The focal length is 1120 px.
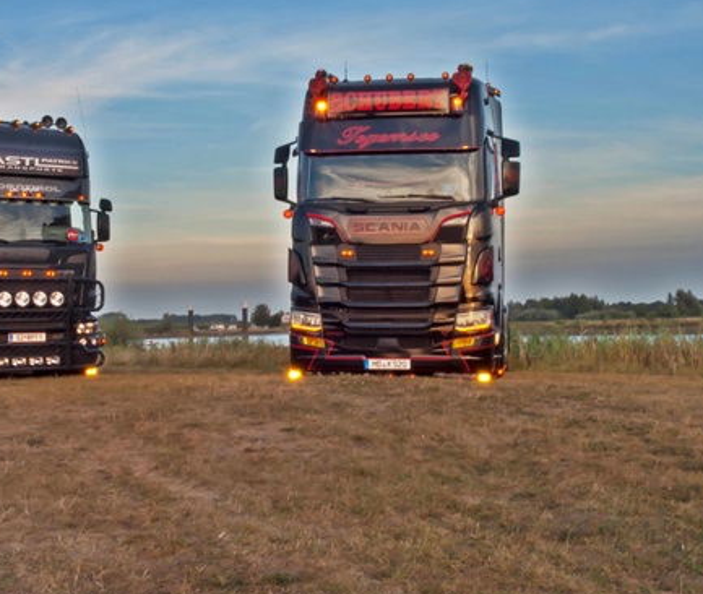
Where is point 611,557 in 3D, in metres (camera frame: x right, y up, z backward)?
(1.51, -1.51, -6.56)

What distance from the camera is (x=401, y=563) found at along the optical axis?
20.6ft

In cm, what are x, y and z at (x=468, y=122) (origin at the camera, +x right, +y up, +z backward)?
(166, 249, -1611)

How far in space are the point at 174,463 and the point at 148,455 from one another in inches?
21.2

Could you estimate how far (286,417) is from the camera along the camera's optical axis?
11717 mm

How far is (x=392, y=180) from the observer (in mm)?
16156

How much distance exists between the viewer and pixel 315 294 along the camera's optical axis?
53.7 feet

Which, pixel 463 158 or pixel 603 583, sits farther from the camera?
pixel 463 158

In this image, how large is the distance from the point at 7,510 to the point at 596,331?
1853 cm

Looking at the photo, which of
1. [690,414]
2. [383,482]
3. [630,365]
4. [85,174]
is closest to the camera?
[383,482]

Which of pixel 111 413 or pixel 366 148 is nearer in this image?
pixel 111 413

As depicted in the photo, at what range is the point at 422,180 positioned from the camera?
16.1 m

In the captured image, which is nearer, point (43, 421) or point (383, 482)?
point (383, 482)

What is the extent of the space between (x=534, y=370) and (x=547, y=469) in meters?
13.6

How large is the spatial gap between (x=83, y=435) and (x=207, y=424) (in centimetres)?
126

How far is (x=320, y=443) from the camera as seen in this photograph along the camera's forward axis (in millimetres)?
10237

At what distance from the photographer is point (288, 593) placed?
5777 mm

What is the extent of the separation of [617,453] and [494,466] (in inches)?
45.9

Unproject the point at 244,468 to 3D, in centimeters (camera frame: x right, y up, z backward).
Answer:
(-89, -142, -918)

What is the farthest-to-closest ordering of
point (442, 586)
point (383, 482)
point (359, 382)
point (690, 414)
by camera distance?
point (359, 382) > point (690, 414) > point (383, 482) > point (442, 586)

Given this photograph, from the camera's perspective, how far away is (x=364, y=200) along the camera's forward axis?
16.1 m

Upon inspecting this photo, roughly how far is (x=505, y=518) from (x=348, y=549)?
131 centimetres

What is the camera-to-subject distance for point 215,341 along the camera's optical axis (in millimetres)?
27242
